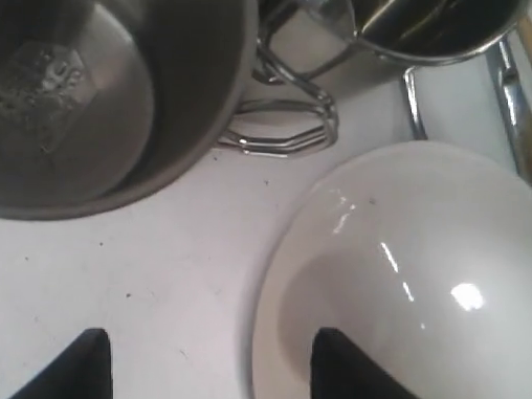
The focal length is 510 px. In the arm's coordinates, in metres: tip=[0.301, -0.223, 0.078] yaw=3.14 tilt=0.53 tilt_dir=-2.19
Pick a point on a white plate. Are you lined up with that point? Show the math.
White plate: pixel (411, 251)
Where the gripper would land: (156, 333)
Gap right in the picture: about 0.101 m
Gap up in the picture: about 0.028 m
Picture right, in the arm's axes = (cos(yaw), sin(yaw)) = (cos(3.14), sin(3.14)) = (-1.000, 0.002)
Picture up, in the arm's axes = (-sin(yaw), cos(yaw)) = (-0.002, -1.000)
Move = gap right * picture right + gap up * picture up = 0.101 * (-1.000, 0.002) + 0.028 * (-0.002, -1.000) = (-0.101, -0.028) m
Goal = tip + move = (0.301, -0.223) + (-0.101, -0.028) = (0.200, -0.251) m
Length of the move = sqrt((-0.101)^2 + (-0.028)^2) = 0.105 m
Lined up (within 0.02 m)? 0.105 >= 0.02, so no
